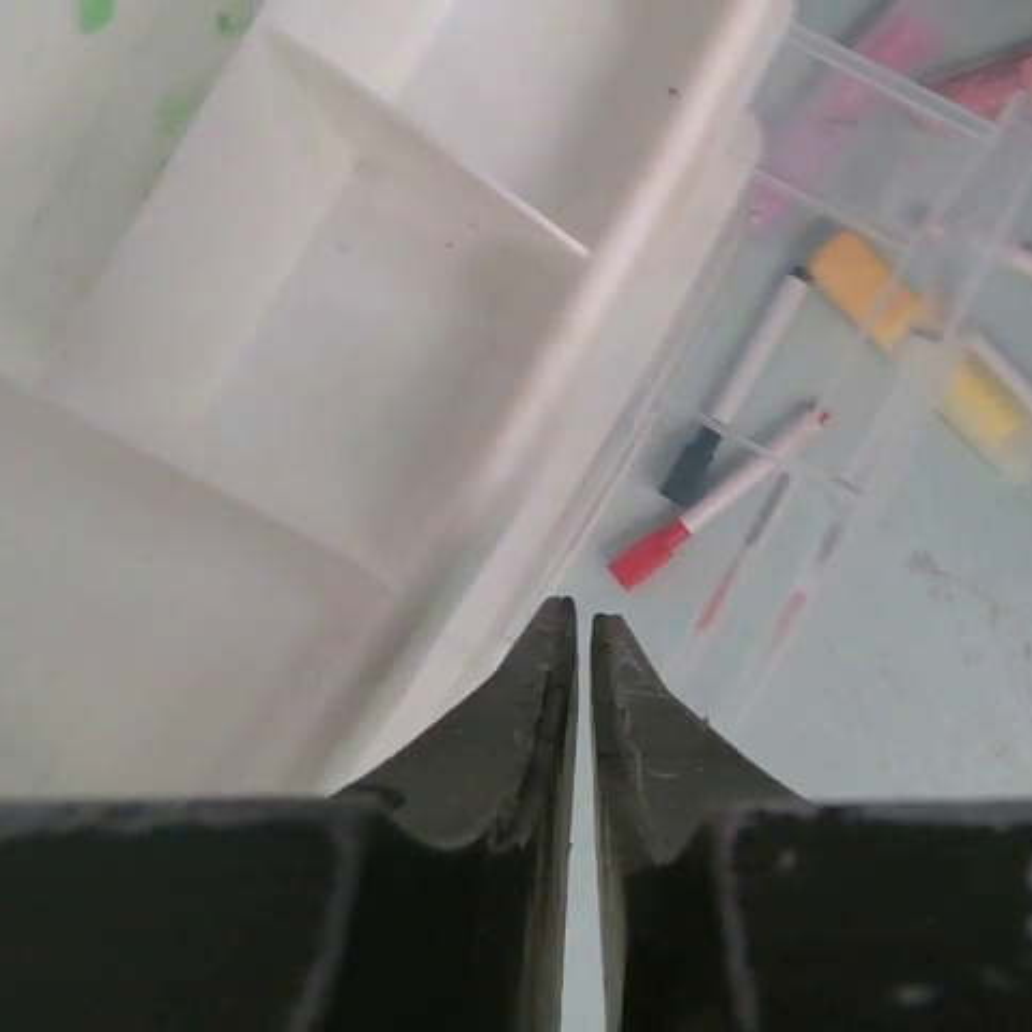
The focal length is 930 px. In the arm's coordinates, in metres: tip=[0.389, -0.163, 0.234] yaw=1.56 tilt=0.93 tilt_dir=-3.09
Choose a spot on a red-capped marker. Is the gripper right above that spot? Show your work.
Red-capped marker: pixel (641, 560)
Where the gripper would land: (630, 591)
Gap right in the picture ≈ 0.005 m
Gap up in the picture ≈ 0.013 m
Picture right, in the arm's axes = (cos(yaw), sin(yaw)) = (cos(1.56), sin(1.56)) = (0.011, 1.000)
Picture up, in the arm's axes = (-sin(yaw), cos(yaw)) = (-1.000, 0.011)
Move = gap right * picture right + gap up * picture up = 0.005 * (0.011, 1.000) + 0.013 * (-1.000, 0.011) = (-0.013, 0.005) m
Target = tip + move = (0.389, -0.163) + (-0.013, 0.005) = (0.376, -0.158) m
Distance to move = sqrt((-0.013)^2 + 0.005^2) = 0.014 m
Lined up (within 0.02 m)? 0.014 < 0.02, so yes
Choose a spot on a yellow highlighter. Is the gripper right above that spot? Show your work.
Yellow highlighter: pixel (882, 306)
Where the gripper would land: (630, 591)
Gap right in the picture ≈ 0.097 m
Gap up in the picture ≈ 0.108 m
Picture right, in the arm's axes = (cos(yaw), sin(yaw)) = (cos(1.56), sin(1.56)) = (0.011, 1.000)
Picture up, in the arm's axes = (-sin(yaw), cos(yaw)) = (-1.000, 0.011)
Move = gap right * picture right + gap up * picture up = 0.097 * (0.011, 1.000) + 0.108 * (-1.000, 0.011) = (-0.107, 0.098) m
Target = tip + move = (0.389, -0.163) + (-0.107, 0.098) = (0.282, -0.065) m
Distance to move = sqrt((-0.107)^2 + 0.098^2) = 0.145 m
Lined up (within 0.02 m)? 0.145 >= 0.02, so no
